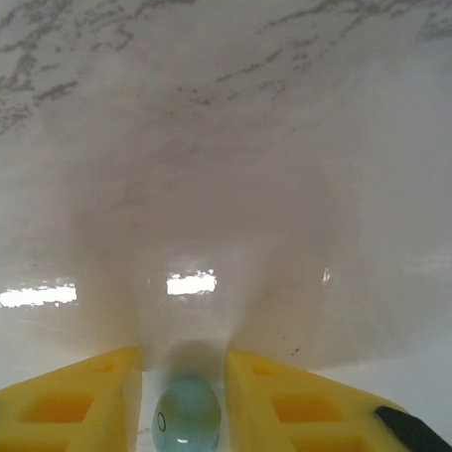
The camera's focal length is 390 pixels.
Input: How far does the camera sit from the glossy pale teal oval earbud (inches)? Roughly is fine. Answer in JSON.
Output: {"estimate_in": 3}
